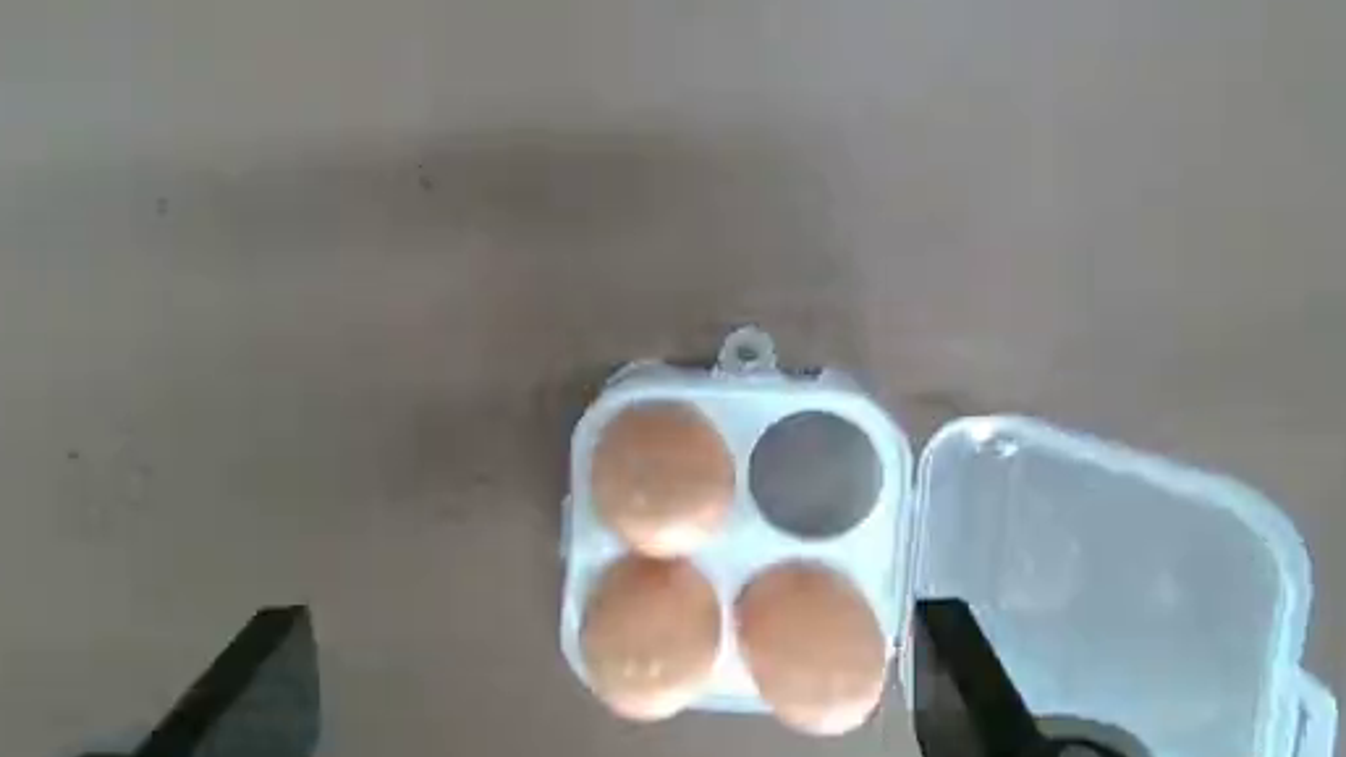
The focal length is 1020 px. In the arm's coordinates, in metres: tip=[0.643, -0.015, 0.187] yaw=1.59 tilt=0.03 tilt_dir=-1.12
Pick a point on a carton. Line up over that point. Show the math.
Carton: at (734, 538)
Going straight down, the gripper lands at: (667, 367)
Gap right in the image ≈ 0.020 m
Gap up in the image ≈ -0.052 m
Image right, in the arm's axes = (cos(yaw), sin(yaw)) = (cos(1.59), sin(1.59)) = (-0.019, 1.000)
Image up, in the arm's axes = (-sin(yaw), cos(yaw)) = (-1.000, -0.019)
Move = gap right · image right + gap up · image up = 0.020 · (-0.019, 1.000) + (-0.052) · (-1.000, -0.019) = (0.052, 0.021) m
Goal = tip + move = (0.643, -0.015) + (0.052, 0.021) = (0.695, 0.006) m
Distance to move = √(0.052² + 0.021²) = 0.056 m
Lined up already (within 0.02 m)? 0.056 ≥ 0.02, so no
